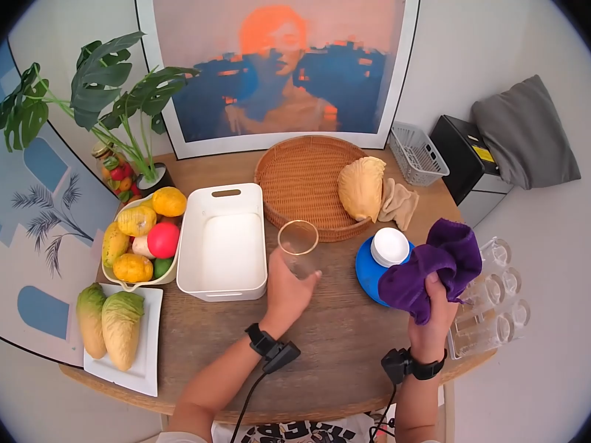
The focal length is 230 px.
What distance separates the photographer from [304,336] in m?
0.406

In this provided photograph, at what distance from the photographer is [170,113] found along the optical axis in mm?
528

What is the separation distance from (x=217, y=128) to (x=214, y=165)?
11.4 cm

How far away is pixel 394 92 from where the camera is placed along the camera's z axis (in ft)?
1.776

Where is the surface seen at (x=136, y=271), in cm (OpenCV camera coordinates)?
(-31.5, 9.6, 36.2)

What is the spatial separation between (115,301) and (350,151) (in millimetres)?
716

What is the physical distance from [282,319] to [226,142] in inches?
22.05

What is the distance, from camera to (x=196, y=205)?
47.8 cm

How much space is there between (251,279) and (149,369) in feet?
1.006

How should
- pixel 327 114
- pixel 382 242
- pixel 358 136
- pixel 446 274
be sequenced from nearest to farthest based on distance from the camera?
pixel 446 274 → pixel 382 242 → pixel 327 114 → pixel 358 136

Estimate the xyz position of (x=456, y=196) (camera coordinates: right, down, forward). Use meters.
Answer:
(0.522, -0.088, 0.599)

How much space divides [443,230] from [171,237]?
45.5 centimetres

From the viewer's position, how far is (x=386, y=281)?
0.238m

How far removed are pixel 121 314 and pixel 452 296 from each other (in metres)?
0.532

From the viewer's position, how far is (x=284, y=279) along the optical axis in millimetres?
369

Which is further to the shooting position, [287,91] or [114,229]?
[287,91]

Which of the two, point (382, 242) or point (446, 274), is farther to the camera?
point (382, 242)

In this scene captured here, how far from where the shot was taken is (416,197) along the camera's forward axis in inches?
22.38

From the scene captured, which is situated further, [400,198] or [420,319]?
[400,198]

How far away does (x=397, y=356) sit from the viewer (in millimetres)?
266

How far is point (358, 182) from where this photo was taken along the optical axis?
1.648 ft

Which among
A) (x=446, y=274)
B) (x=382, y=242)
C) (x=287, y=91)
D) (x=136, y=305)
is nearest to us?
(x=446, y=274)

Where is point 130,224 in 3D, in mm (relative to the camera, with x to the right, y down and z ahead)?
(-327, 1, 367)
